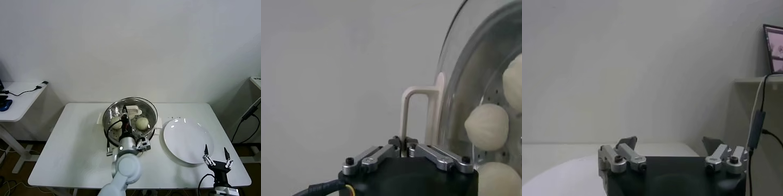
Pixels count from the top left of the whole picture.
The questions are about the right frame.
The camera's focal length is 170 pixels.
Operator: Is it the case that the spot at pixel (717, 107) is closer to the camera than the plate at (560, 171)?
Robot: no
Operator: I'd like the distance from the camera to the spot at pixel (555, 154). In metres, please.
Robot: Close to 0.533 m.
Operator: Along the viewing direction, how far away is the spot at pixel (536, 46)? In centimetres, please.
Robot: I'd estimate 59.3 cm.
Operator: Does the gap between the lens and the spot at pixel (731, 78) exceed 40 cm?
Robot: yes
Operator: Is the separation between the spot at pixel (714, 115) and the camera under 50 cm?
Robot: no
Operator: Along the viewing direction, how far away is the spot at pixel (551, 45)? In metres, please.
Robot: 0.600 m from the camera.
